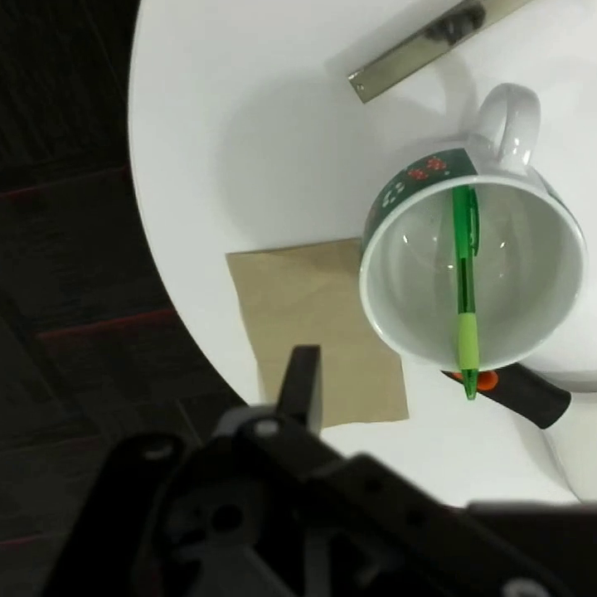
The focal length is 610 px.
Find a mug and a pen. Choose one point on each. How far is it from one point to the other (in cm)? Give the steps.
Mug: at (531, 258), depth ≈ 36.3 cm
Pen: at (465, 200), depth ≈ 34.9 cm
Difference across the image ≈ 5.3 cm
Depth difference = 36.3 - 34.9 = 1.4 cm
Straight-line distance = sqrt(difference across the image^2 + depth difference^2) = sqrt(5.3^2 + 1.4^2) = 5.5 cm
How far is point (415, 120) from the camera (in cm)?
35.7
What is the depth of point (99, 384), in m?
1.40
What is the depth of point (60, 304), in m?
1.28
